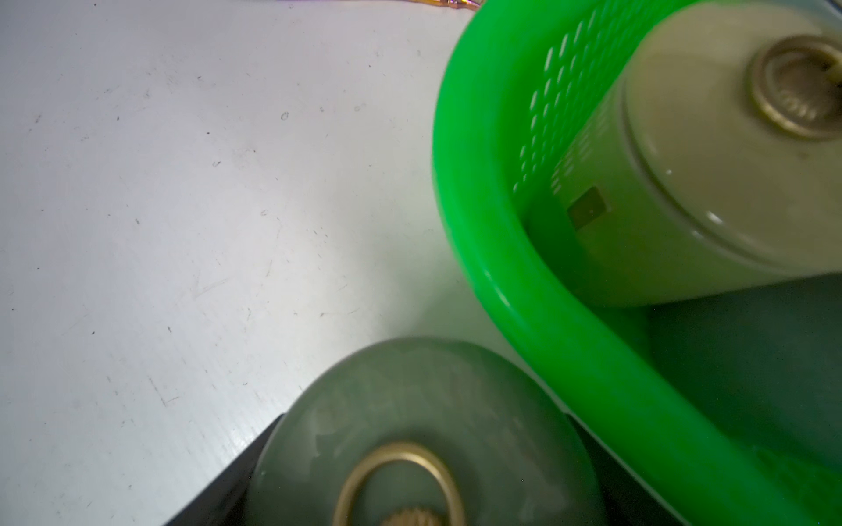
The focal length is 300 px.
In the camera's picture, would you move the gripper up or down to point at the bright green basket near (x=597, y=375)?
up
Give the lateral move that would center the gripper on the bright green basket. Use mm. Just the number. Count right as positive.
+33
